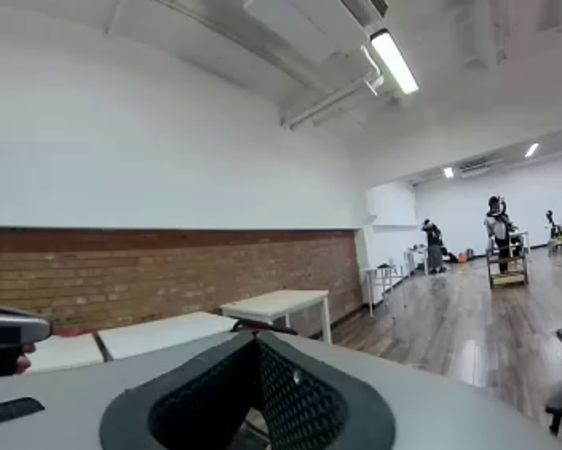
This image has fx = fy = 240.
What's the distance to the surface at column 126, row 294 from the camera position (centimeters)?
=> 143.3 cm
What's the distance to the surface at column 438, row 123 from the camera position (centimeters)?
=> 317.4 cm
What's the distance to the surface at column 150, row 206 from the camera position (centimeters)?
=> 154.2 cm
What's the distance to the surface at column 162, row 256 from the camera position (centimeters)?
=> 167.6 cm
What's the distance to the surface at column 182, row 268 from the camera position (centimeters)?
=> 178.8 cm
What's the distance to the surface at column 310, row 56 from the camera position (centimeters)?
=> 177.9 cm
